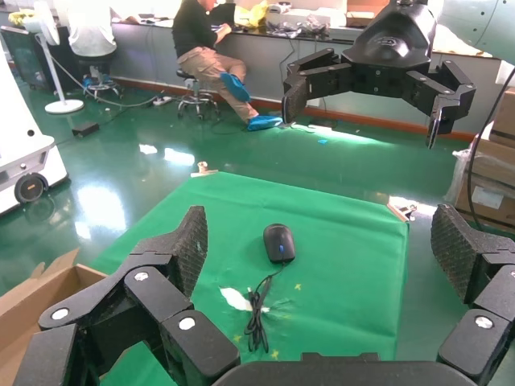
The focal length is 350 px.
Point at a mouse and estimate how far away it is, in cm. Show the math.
Location: (277, 235)
Opposite edges: (265, 246), (293, 241)
Span in pixels = √((293 − 265)² + (246 − 241)²) = 28 px
Actual span ≈ 6.0 cm
Distance = focal length × actual span / span in pixels = 350 × 6.0 / 28 = 75.0 cm
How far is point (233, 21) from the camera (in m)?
3.660
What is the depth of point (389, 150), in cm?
330.9
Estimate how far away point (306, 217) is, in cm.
86.7
